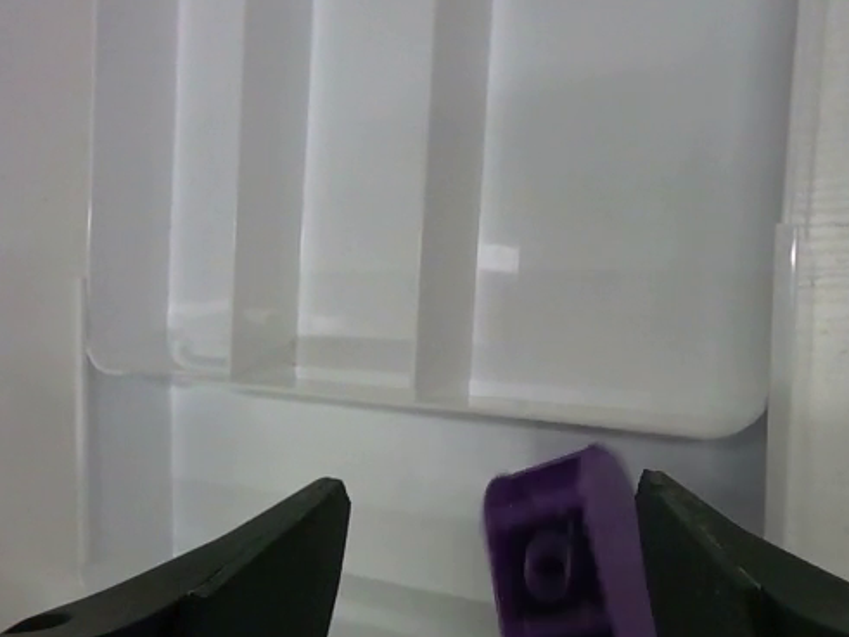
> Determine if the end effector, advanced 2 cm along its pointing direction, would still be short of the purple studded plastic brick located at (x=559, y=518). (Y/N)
N
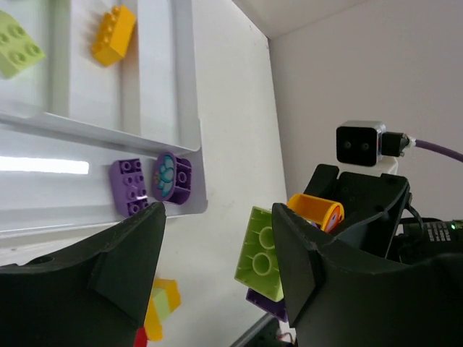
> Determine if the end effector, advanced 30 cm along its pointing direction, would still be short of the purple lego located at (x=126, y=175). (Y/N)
N
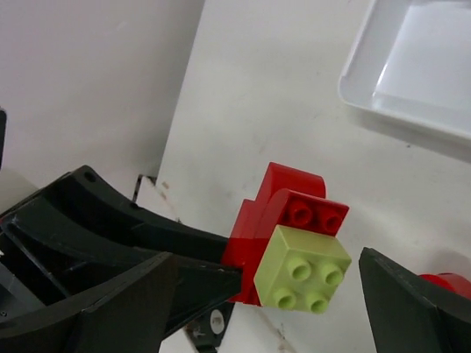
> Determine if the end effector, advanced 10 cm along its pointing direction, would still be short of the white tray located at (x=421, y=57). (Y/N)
Y
